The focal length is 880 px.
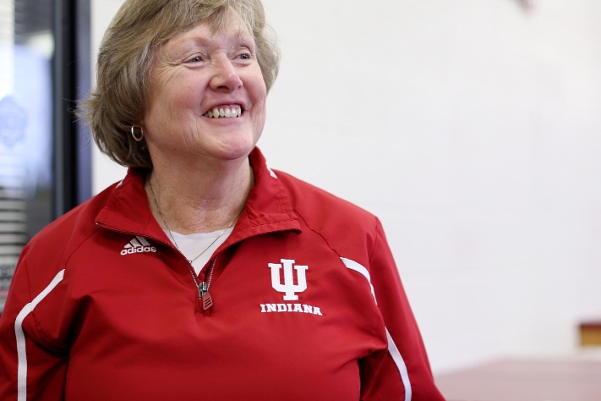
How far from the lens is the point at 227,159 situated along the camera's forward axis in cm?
140

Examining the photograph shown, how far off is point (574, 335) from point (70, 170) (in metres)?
3.62

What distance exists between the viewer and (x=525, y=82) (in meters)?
4.41

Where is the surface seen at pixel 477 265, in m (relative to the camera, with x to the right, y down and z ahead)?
(0.78, 0.29, 3.88)

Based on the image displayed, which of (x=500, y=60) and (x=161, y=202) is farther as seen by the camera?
(x=500, y=60)

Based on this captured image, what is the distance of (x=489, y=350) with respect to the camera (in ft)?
13.1

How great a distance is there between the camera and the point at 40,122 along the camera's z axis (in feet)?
6.80

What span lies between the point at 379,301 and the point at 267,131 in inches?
52.7

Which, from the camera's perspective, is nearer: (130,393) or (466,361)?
(130,393)

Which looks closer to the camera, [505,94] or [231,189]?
[231,189]

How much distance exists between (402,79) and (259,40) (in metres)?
1.91

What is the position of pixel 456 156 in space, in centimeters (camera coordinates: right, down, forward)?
(66, -19, 374)

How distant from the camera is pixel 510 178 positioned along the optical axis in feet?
13.9

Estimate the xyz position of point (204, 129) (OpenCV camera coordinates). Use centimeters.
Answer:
(-15, -11, 140)

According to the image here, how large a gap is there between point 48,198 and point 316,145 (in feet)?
3.47

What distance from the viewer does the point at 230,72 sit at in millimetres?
1406

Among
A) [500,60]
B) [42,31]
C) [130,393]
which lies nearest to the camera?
[130,393]

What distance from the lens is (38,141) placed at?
6.79ft

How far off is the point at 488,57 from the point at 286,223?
2.88 m

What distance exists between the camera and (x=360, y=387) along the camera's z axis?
1.39m

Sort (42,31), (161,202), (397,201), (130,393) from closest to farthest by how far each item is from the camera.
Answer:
1. (130,393)
2. (161,202)
3. (42,31)
4. (397,201)

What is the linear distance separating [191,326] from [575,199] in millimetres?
4190

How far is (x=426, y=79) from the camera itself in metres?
3.53
